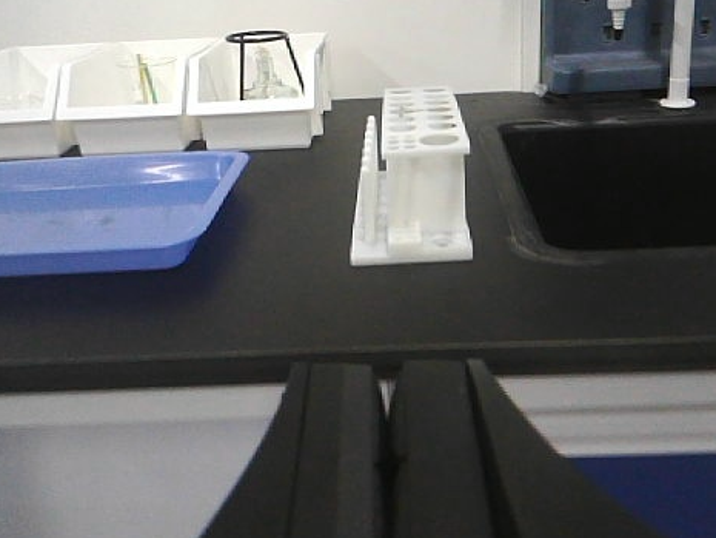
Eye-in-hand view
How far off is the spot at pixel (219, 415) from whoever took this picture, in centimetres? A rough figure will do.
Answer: Looks like 54 cm.
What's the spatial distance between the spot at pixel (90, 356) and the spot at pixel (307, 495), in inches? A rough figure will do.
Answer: They're about 19 in apart.
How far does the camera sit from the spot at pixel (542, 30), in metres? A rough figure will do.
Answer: Close to 1.11 m.
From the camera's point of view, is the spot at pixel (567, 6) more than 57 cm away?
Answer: Yes.
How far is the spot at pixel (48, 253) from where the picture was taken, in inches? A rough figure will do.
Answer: That's 25 in.
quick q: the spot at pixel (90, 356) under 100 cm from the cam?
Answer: Yes.
